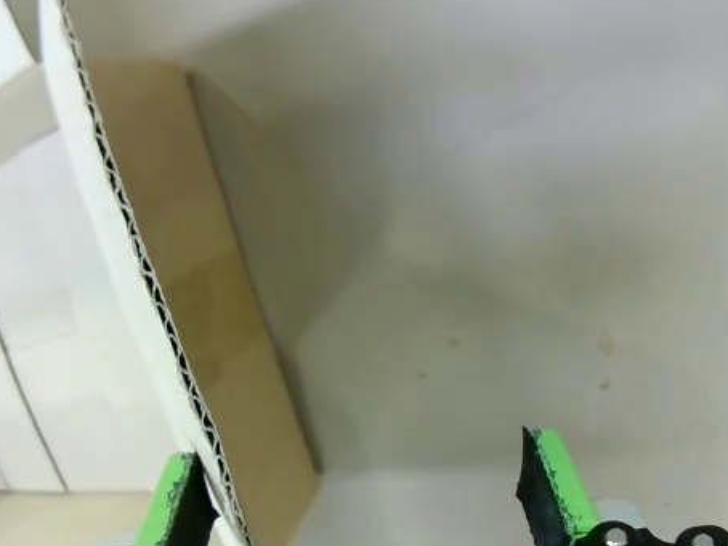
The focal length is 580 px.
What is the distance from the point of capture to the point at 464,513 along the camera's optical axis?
12.70 inches

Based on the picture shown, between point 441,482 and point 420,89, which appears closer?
point 420,89

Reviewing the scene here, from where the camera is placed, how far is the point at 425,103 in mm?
268

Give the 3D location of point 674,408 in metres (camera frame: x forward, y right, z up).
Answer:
(0.274, 0.166, -0.069)

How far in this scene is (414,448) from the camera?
12.54 inches

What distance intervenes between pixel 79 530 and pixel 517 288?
0.322m

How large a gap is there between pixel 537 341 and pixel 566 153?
94 mm

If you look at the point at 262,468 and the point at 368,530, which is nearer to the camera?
the point at 262,468

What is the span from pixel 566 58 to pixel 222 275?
197 mm

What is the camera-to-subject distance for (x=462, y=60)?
25.8cm

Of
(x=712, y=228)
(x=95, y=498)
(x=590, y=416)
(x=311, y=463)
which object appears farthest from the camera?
(x=95, y=498)

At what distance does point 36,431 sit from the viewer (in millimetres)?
391

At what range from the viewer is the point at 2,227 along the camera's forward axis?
34.6 cm

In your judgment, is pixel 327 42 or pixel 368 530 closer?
pixel 327 42

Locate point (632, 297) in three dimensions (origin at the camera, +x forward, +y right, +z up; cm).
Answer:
(26.7, 13.2, -1.0)

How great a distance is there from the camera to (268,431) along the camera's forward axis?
297mm

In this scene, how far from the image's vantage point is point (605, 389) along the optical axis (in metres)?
0.282

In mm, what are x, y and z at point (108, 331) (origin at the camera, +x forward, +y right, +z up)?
(343, -161, -35)

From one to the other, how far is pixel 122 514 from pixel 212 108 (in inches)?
10.80

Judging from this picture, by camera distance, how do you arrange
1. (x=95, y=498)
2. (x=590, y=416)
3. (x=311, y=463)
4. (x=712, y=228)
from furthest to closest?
1. (x=95, y=498)
2. (x=311, y=463)
3. (x=590, y=416)
4. (x=712, y=228)

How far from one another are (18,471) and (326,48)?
1.358ft

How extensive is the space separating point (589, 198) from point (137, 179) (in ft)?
0.658

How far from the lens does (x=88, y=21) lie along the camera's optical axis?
296 millimetres
